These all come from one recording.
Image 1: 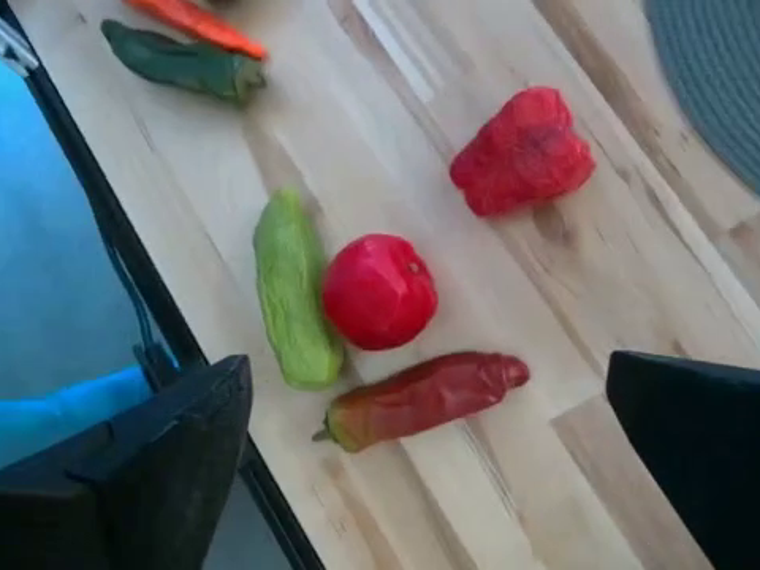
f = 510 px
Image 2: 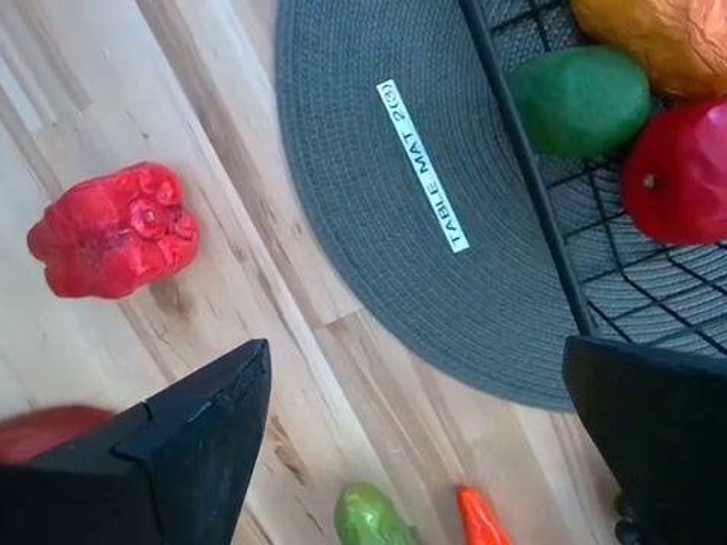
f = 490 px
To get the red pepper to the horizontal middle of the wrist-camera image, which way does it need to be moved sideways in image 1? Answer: left
